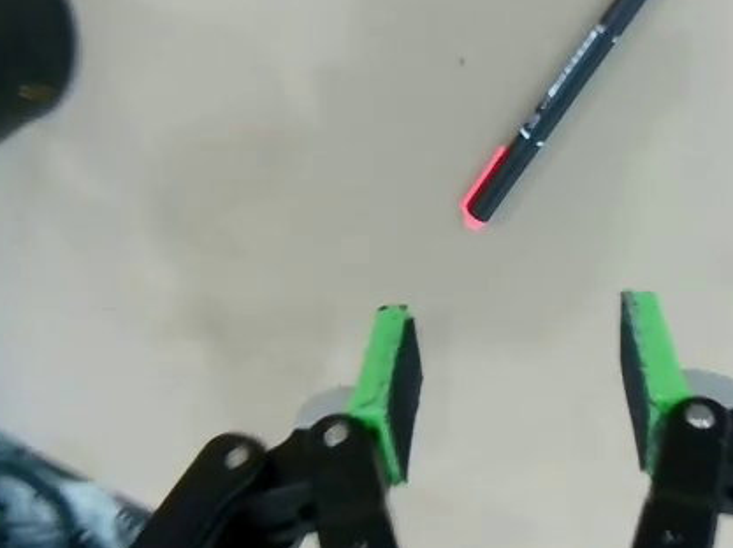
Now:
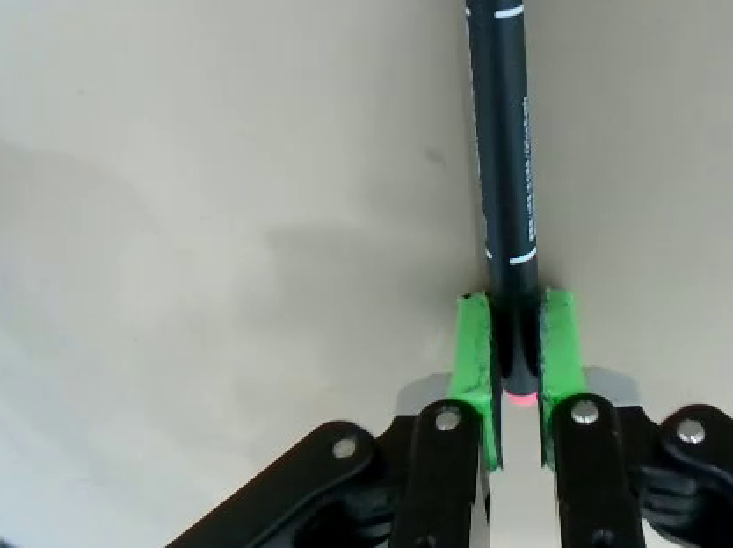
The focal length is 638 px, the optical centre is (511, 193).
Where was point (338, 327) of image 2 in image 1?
[370, 161]
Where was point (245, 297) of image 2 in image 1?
[314, 134]
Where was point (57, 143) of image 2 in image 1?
[212, 14]
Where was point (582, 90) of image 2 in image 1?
[541, 34]
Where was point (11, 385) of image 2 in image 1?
[67, 211]
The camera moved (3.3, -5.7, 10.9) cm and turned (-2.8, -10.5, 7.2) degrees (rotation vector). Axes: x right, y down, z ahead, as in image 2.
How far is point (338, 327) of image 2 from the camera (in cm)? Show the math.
Same point in image 1: (370, 161)
Lens distortion: small
Without the rotation = (370, 161) rotated by (2.8, 10.5, -7.2) degrees = (484, 141)
Shift in y = 141 - 327 = -186 px
Pixels from centre = 141 - 193 = -52 px
Depth = (focal length × move down - pixels from centre × move ahead) / shift = (638 × (-5.7) - (-52) × 10.9) / (-186) = (-3636.6 - (-566.8)) / (-186) = -3069.8 / (-186) = 16.5 cm
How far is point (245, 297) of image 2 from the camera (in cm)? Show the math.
Same point in image 1: (314, 134)
Lens distortion: too large to triangulate
Depth by eye ≈ 15.7 cm
